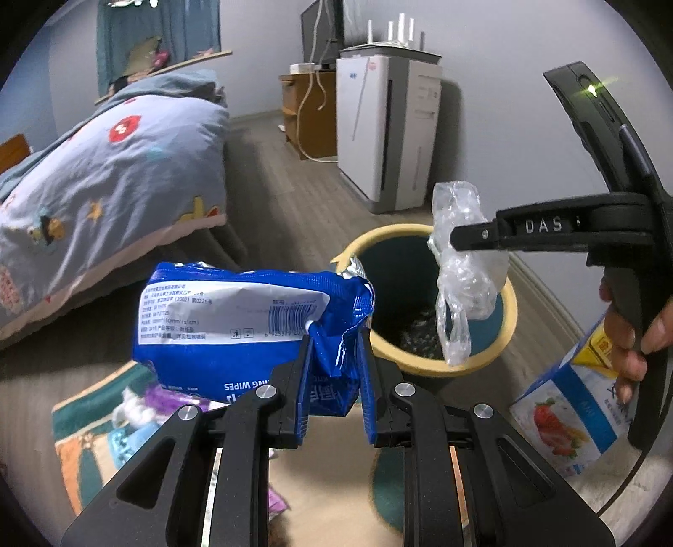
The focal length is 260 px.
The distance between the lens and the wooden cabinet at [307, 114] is 112.4 cm.
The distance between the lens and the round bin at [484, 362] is 24.1 cm.
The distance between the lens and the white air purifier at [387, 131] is 70.3 cm.
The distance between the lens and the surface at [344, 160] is 102.6 cm.
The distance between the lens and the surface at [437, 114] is 70.0 cm.
